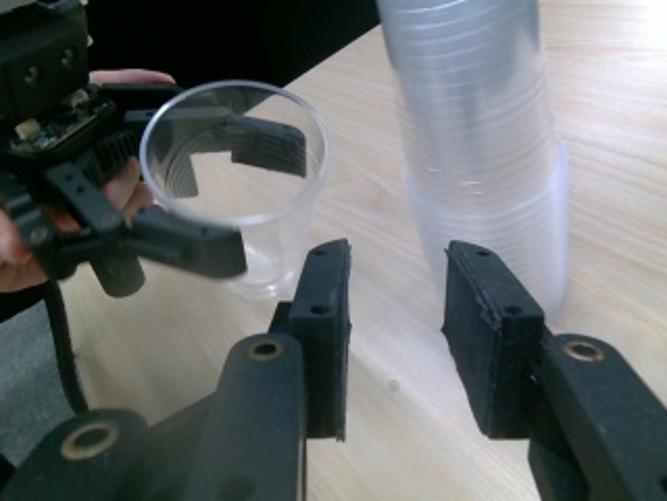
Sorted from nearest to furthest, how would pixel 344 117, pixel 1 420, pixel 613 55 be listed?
pixel 613 55 → pixel 344 117 → pixel 1 420

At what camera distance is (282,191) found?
228 millimetres

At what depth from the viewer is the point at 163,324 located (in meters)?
0.344

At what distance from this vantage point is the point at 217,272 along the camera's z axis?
0.168m

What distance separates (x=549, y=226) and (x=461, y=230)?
39 millimetres

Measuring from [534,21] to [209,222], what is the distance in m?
0.128

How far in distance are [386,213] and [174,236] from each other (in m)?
0.201

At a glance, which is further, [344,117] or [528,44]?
[344,117]

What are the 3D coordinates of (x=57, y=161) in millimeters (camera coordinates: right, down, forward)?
(-113, -36, 192)

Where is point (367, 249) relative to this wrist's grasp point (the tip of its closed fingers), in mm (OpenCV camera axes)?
(9, -7, 208)

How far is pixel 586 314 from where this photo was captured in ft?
0.745

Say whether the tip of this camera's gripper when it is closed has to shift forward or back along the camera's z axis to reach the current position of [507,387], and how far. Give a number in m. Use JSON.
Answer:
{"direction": "back", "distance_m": 0.037}

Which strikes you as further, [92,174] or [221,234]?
[92,174]

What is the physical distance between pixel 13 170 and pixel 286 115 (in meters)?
0.111

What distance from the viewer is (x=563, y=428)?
5.9 cm

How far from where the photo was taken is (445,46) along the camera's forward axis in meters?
0.143

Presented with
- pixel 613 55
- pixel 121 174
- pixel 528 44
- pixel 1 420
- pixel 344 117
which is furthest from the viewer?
pixel 1 420

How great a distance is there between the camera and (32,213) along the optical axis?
0.172 metres

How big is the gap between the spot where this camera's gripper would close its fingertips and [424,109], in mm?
78

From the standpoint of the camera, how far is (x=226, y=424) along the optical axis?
5.4 centimetres

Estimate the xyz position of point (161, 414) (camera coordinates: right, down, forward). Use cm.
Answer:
(-10.6, 10.1, 28.5)

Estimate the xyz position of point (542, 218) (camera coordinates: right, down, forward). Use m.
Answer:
(0.087, -0.013, 0.183)

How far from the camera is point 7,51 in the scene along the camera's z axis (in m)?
0.177

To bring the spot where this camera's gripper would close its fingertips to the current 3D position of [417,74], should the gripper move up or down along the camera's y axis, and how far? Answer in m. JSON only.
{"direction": "up", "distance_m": 0.067}

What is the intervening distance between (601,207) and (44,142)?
29.4cm

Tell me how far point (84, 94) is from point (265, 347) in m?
0.197
